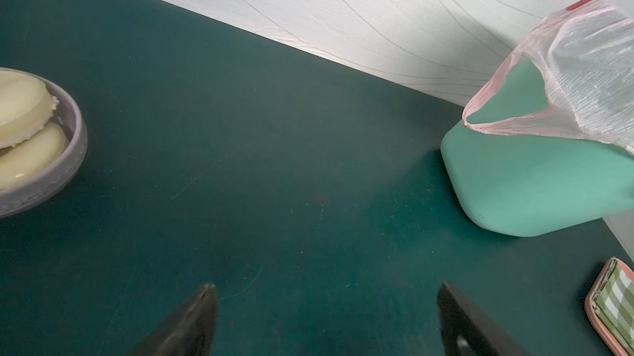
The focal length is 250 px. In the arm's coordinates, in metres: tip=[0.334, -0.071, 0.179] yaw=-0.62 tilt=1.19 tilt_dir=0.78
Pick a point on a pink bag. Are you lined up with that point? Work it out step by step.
Pink bag: pixel (617, 77)
Where the gripper would land, going straight down: (251, 344)
Gap right in the image ≈ 0.269 m
Gap up in the image ≈ 0.185 m
Image right, in the arm's axes = (cos(yaw), sin(yaw)) = (cos(-0.62), sin(-0.62)) = (0.814, -0.581)
Image up, in the arm's axes = (-sin(yaw), cos(yaw)) = (0.581, 0.814)
Move = gap right × image right + gap up × image up = 0.269 × (0.814, -0.581) + 0.185 × (0.581, 0.814) = (0.326, -0.006) m
Goal = tip + move = (0.334, -0.071) + (0.326, -0.006) = (0.660, -0.077) m
Distance to move = √(0.326² + (-0.006)²) = 0.326 m
Lined up (within 0.02 m)? 0.326 ≥ 0.02, so no
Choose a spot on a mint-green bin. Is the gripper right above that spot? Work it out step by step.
Mint-green bin: pixel (532, 185)
Where the gripper would land, going straight down: (251, 344)
Gap right in the image ≈ 0.295 m
Gap up in the image ≈ 0.151 m
Image right, in the arm's axes = (cos(yaw), sin(yaw)) = (cos(-0.62), sin(-0.62)) = (0.814, -0.581)
Image up, in the arm's axes = (-sin(yaw), cos(yaw)) = (0.581, 0.814)
Move = gap right × image right + gap up × image up = 0.295 × (0.814, -0.581) + 0.151 × (0.581, 0.814) = (0.328, -0.048) m
Goal = tip + move = (0.334, -0.071) + (0.328, -0.048) = (0.662, -0.119) m
Distance to move = √(0.328² + (-0.048)²) = 0.331 m
Lined up (within 0.02 m)? 0.331 ≥ 0.02, so no
